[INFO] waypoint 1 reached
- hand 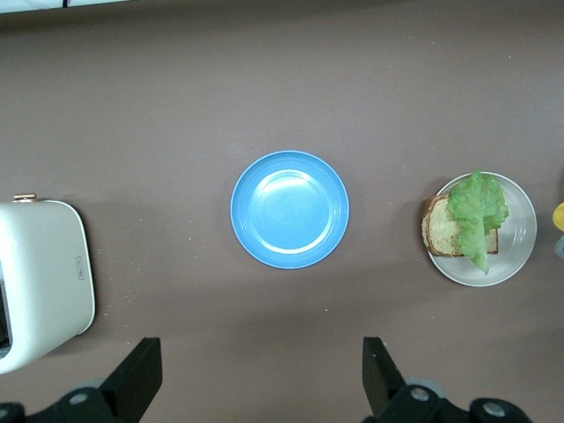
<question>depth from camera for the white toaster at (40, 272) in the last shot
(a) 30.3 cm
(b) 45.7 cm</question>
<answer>b</answer>
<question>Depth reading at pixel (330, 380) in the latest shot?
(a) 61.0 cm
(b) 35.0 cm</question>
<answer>a</answer>
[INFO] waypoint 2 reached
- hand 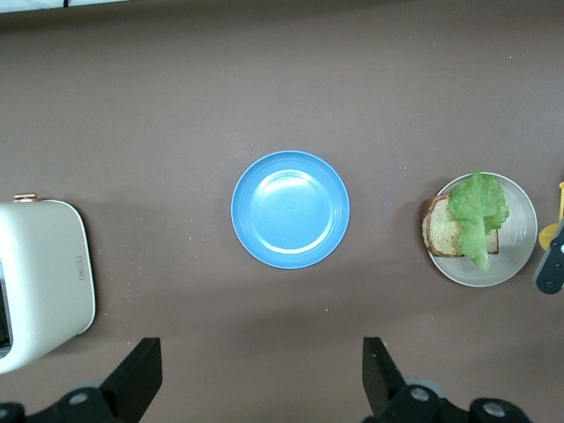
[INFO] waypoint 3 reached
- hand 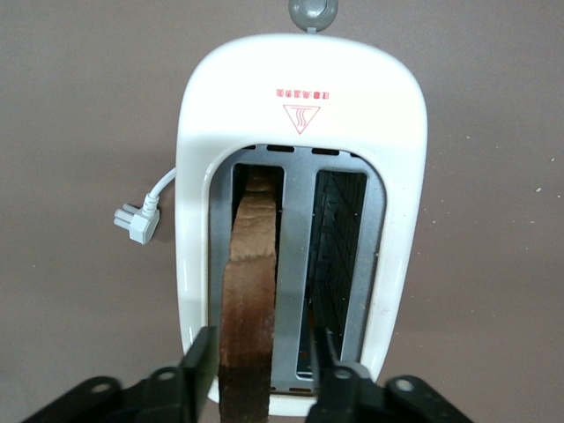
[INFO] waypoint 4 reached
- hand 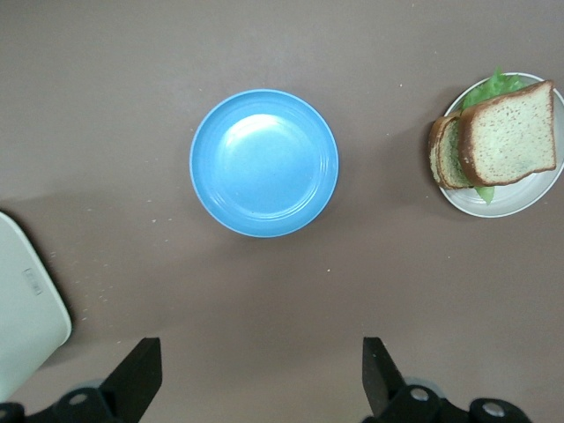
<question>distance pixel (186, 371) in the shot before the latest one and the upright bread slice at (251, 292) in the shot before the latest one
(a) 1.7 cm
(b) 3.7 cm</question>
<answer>b</answer>
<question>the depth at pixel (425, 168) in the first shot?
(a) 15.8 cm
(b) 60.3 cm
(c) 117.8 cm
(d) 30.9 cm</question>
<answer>b</answer>
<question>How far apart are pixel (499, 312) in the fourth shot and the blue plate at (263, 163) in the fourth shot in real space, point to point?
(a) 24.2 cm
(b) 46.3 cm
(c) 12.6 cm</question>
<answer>b</answer>
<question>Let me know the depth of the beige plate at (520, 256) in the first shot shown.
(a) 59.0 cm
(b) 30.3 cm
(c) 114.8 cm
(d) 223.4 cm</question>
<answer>a</answer>
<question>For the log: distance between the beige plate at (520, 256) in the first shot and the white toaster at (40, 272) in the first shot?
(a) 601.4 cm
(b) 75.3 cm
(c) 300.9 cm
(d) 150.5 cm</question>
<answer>b</answer>
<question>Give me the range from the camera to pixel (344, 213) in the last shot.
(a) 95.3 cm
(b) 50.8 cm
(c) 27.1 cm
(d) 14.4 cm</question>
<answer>b</answer>
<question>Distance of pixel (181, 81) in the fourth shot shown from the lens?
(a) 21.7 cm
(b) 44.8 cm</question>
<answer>b</answer>
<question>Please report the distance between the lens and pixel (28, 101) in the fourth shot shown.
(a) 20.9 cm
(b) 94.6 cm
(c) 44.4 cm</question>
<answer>c</answer>
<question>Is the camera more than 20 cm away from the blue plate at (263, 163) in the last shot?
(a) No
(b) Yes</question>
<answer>b</answer>
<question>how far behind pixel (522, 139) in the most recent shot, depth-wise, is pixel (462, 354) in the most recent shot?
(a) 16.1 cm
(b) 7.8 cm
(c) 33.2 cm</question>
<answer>a</answer>
